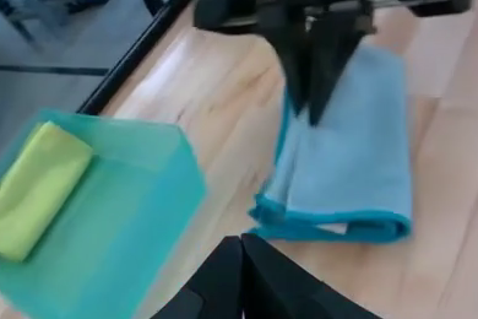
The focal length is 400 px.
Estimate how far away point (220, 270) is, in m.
0.081
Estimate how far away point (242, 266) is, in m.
0.084
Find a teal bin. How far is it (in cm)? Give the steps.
Position in the image: (117, 270)
Edge pixels: (11, 302), (157, 124)
Span in pixels = sqrt((157 - 11)**2 + (302 - 124)**2) = 230 px
Physical span ~ 19.1 cm
Distance = focal length * physical span / span in pixels = 400 * 19.1 / 230 = 33.2 cm
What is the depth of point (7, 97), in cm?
293.0
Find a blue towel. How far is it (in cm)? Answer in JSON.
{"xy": [335, 196], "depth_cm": 27.0}
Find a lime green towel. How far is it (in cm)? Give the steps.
Position in the image: (14, 215)
Edge pixels: (4, 175), (57, 211)
Span in pixels = sqrt((57 - 4)**2 + (211 - 175)**2) = 64 px
Physical span ~ 6.7 cm
Distance = focal length * physical span / span in pixels = 400 * 6.7 / 64 = 41.9 cm
